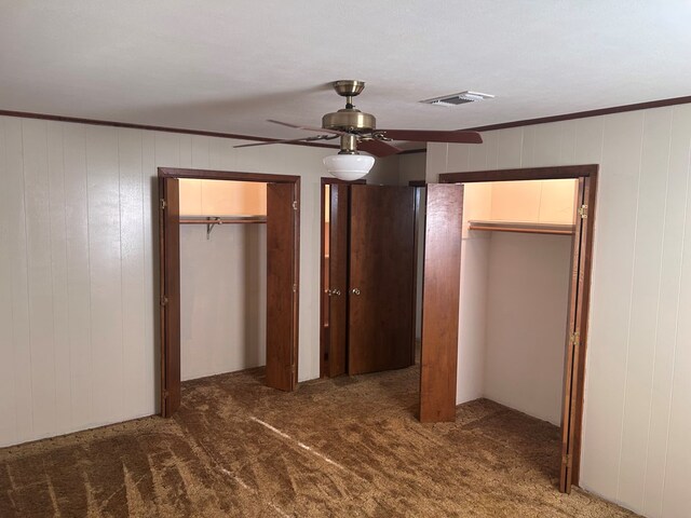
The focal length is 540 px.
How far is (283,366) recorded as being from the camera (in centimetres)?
497

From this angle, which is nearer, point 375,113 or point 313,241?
point 375,113

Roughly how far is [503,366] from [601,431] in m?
1.43

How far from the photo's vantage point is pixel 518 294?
177 inches

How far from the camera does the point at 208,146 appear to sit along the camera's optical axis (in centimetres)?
444

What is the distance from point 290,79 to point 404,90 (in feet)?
1.90

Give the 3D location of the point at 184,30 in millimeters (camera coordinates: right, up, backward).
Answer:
(-554, 784, -1865)

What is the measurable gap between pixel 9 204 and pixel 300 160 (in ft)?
7.72

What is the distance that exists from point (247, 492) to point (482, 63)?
2676 millimetres

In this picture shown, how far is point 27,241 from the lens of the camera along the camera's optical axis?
3699 millimetres

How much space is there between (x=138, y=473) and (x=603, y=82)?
345cm

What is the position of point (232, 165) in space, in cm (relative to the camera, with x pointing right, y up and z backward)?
(-95, 79, -459)

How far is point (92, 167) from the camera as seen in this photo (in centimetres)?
392

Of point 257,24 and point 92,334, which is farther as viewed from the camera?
point 92,334

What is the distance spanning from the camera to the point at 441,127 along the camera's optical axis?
3.86m

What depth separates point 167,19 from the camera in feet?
5.79

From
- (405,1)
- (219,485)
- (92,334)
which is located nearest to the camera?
(405,1)

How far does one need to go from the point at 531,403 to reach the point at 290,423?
77.9 inches

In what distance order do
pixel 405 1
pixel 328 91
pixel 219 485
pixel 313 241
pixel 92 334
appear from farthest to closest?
pixel 313 241 → pixel 92 334 → pixel 219 485 → pixel 328 91 → pixel 405 1

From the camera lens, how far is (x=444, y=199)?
4113mm

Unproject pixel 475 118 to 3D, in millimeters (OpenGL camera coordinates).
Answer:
(839, 909, -3504)

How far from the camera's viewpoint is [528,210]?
4.27 metres

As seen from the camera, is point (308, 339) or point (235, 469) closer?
point (235, 469)
